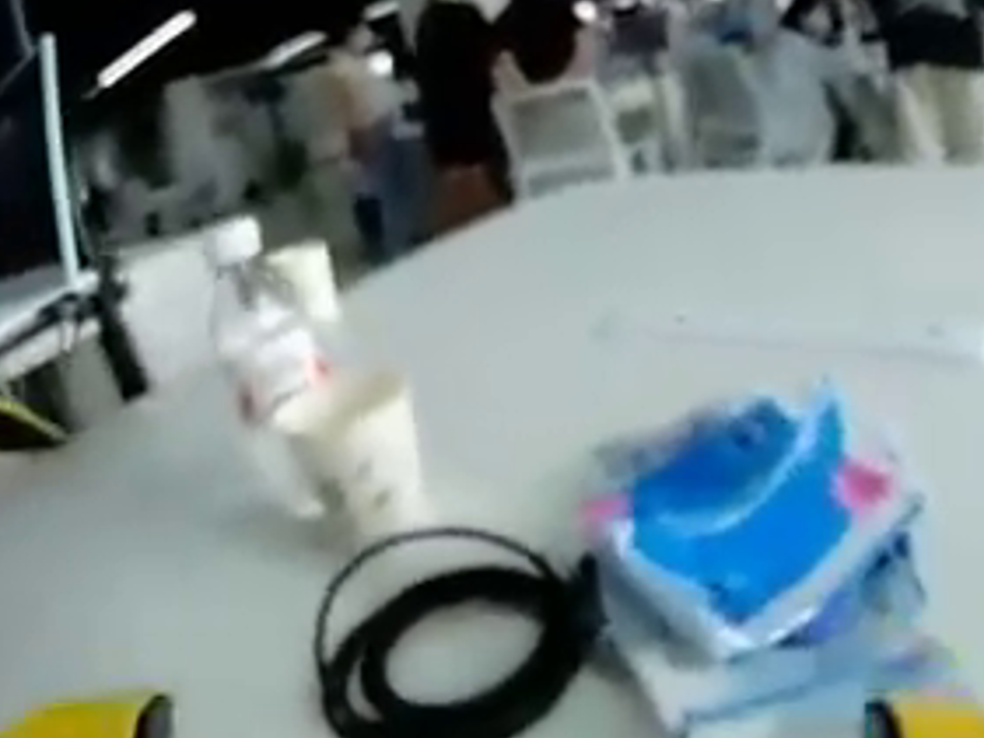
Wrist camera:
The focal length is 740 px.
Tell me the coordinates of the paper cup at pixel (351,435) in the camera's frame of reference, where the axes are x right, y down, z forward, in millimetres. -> (-75, 25, 347)
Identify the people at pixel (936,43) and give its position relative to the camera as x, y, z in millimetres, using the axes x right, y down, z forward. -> (1462, -1167, 2049)
